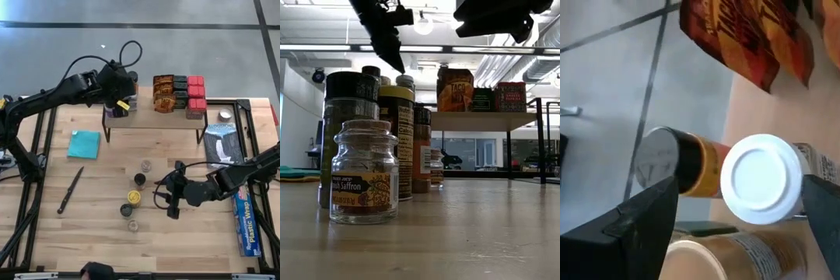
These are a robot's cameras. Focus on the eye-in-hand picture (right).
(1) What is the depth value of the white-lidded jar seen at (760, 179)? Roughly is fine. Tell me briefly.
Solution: 5 inches, roughly.
